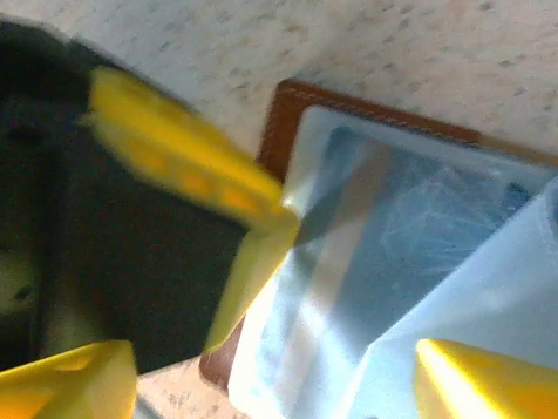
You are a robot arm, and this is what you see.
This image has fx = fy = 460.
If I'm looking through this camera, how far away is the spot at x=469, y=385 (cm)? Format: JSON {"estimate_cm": 7.2}
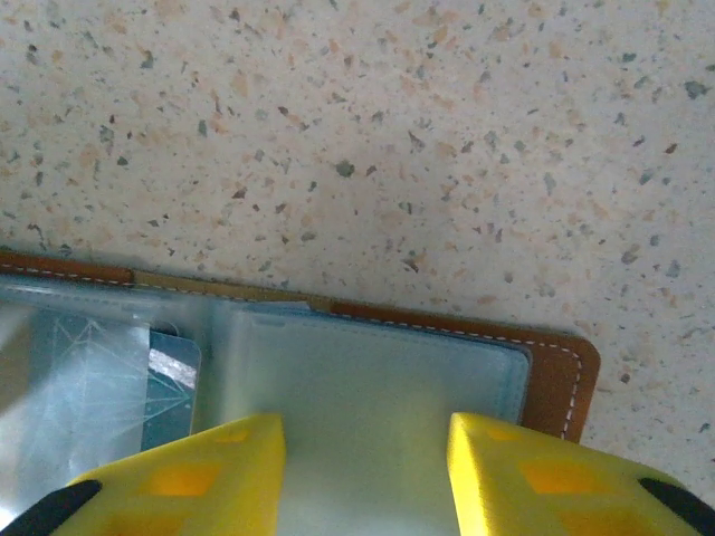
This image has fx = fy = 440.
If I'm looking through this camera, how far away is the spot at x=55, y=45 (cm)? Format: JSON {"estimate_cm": 8.9}
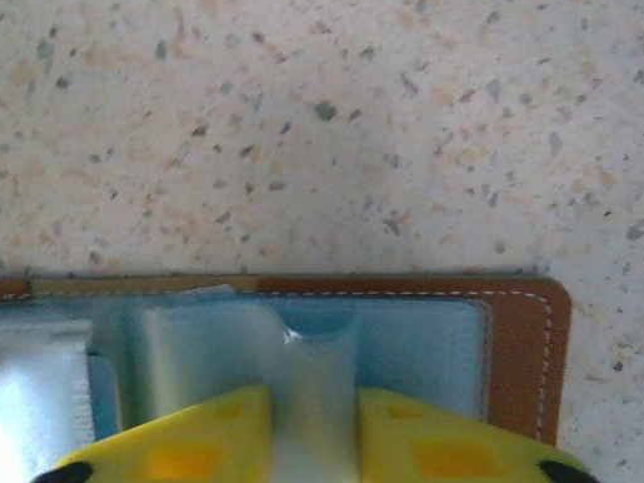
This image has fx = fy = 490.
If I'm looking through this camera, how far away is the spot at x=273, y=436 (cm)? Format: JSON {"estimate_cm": 9.4}
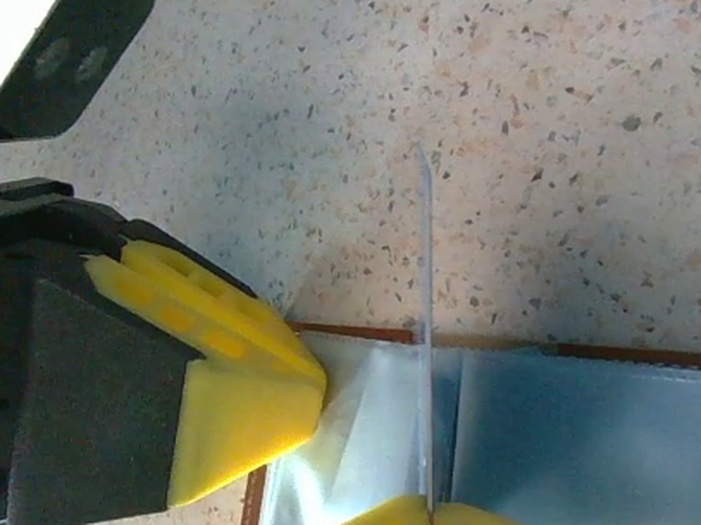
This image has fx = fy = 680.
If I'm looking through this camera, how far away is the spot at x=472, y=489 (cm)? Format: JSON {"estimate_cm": 13.1}
